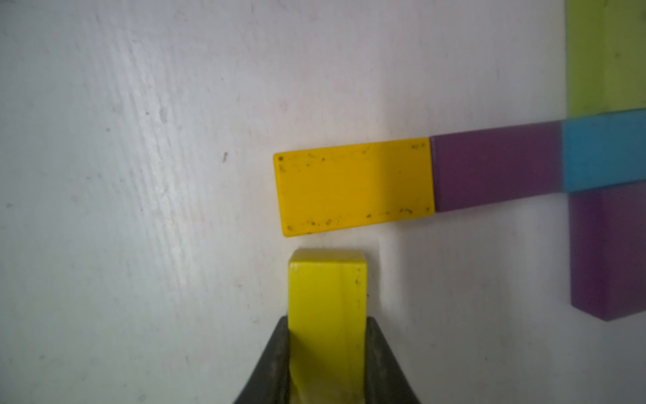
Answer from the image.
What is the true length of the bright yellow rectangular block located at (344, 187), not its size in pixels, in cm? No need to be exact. 6
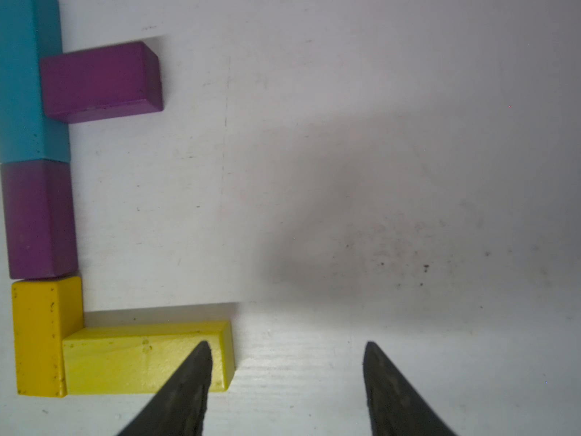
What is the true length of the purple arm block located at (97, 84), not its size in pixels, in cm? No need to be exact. 6
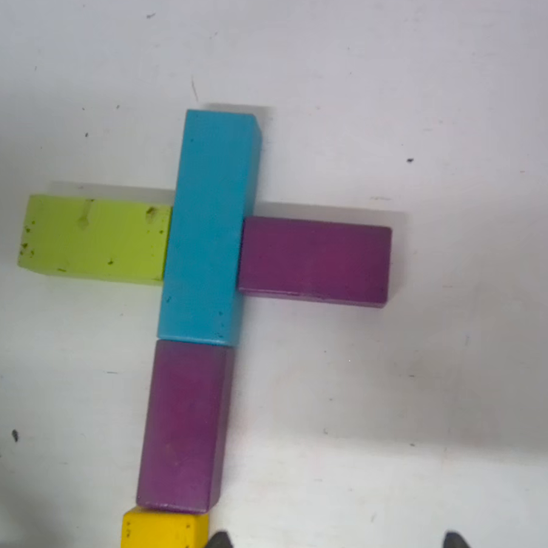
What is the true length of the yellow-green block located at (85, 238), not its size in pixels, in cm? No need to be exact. 6
